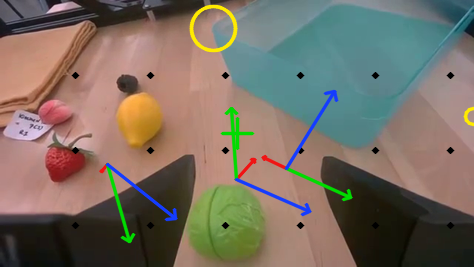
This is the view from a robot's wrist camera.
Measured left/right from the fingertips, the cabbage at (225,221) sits 17 millimetres left.
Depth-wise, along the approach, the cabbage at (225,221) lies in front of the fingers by 22 millimetres.
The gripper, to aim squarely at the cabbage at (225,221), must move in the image down.
